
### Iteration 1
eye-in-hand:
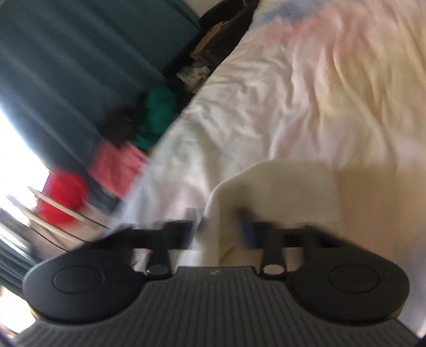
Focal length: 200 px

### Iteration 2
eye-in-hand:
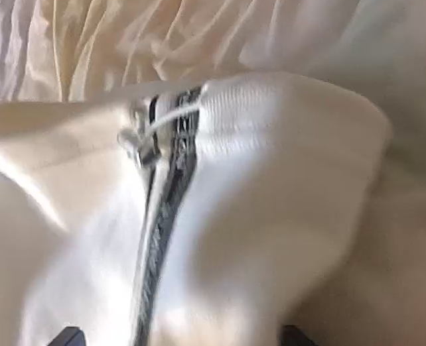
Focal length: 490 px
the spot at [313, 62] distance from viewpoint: 20.9cm
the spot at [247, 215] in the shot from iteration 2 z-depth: 12.7cm
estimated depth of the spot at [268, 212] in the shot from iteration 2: 12.7cm
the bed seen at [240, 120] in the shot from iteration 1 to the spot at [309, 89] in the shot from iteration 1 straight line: 11.9cm
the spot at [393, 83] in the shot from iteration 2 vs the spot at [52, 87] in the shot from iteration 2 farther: the spot at [52, 87] in the shot from iteration 2
